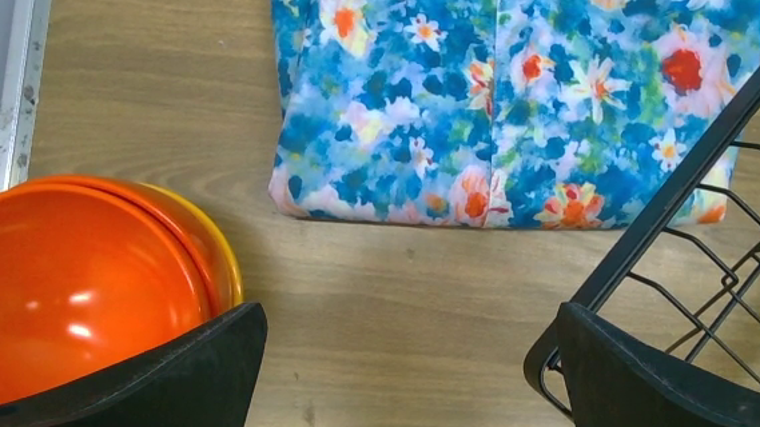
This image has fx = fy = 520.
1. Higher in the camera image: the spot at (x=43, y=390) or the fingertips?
the fingertips
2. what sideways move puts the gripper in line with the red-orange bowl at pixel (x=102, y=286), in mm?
left by 135mm
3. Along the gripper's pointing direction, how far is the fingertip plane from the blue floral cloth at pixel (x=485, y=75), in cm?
17.5cm
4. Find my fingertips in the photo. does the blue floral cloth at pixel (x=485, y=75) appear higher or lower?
higher
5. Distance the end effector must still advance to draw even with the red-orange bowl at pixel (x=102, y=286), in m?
0.049m
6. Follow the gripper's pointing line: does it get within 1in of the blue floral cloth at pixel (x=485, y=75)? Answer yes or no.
no
